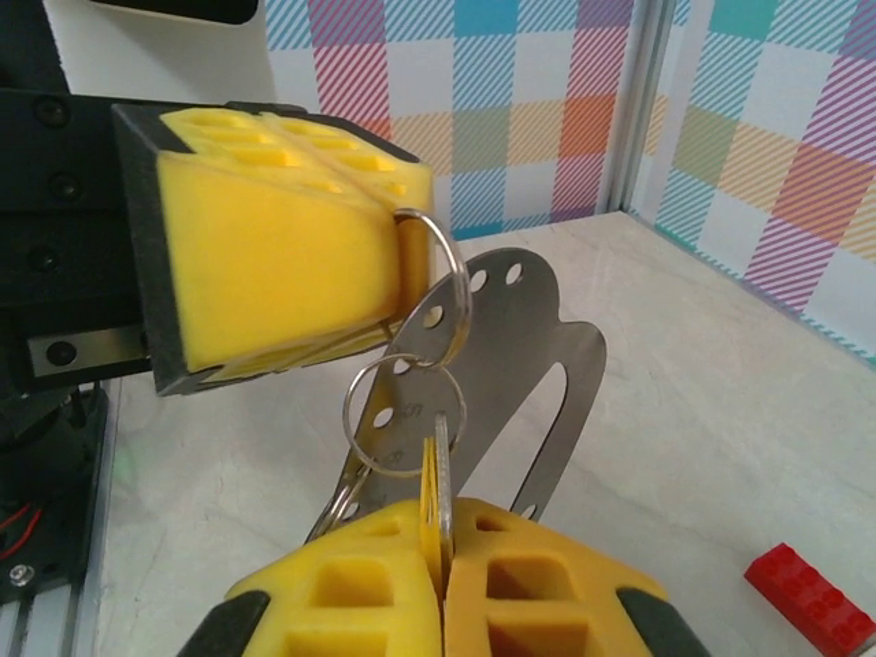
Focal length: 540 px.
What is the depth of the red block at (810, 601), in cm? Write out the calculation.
Real span ~ 3.6 cm
Endpoints: (791, 622), (830, 581)
Span in the image = sqrt((830 - 791)**2 + (622 - 581)**2) = 57 px
Distance from the camera = focal length * real span / span in the image = 540 * 3.6 / 57 = 34.1 cm
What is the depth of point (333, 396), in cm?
51.0
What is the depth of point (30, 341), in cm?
11.8
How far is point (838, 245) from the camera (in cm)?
57.9
